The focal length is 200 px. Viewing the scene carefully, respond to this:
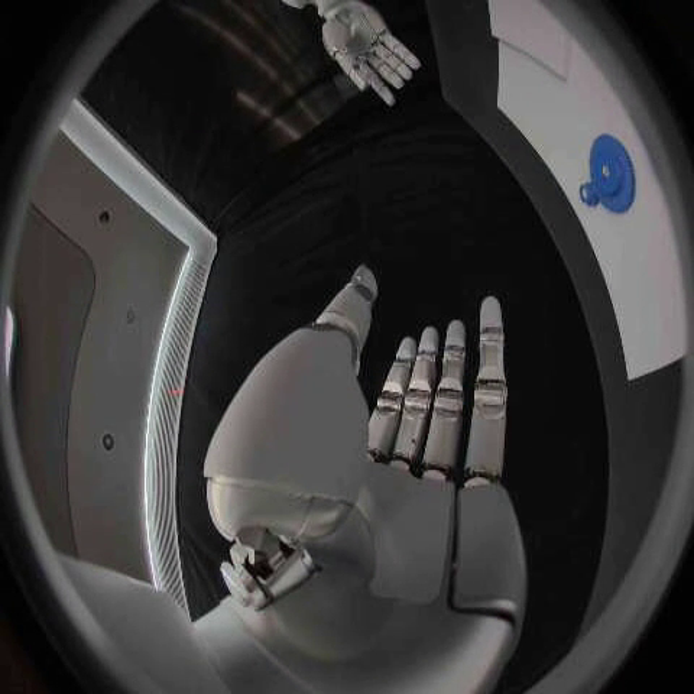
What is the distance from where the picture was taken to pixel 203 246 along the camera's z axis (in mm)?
1229

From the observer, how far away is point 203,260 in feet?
4.123

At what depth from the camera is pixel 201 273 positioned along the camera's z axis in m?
1.258
